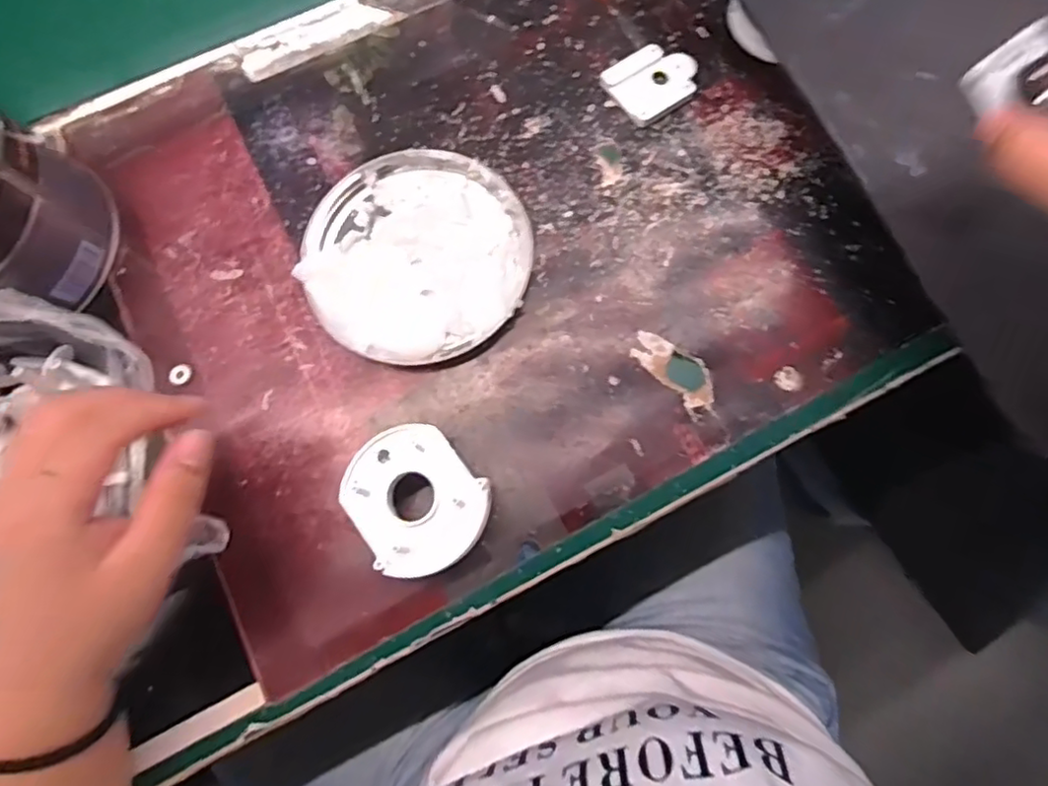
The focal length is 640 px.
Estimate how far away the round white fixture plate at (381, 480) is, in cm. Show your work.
Edge pixels: (360, 448), (465, 556)
True span ≈ 7.6 cm
Span in the image = √((465 − 360)² + (556 − 448)²) = 151 px
Depth = focal length × true span / span in the image = 640 × 7.6 / 151 = 32.2 cm
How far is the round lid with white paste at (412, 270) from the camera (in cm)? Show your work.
Edge pixels: (294, 267), (532, 266)
True span ≈ 13.9 cm
Span in the image = √((532 − 294)² + (267 − 266)²) = 238 px
Depth = focal length × true span / span in the image = 640 × 13.9 / 238 = 37.4 cm
